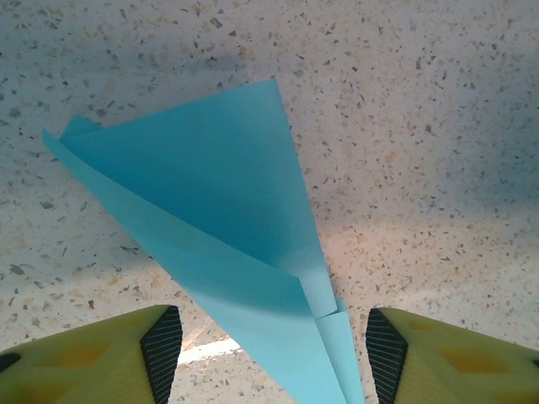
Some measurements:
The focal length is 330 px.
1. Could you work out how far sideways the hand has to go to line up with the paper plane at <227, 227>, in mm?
Left by 20 millimeters.
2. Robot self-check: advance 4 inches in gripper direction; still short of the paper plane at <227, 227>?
Nope.
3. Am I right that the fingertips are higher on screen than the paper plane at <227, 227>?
Nope.
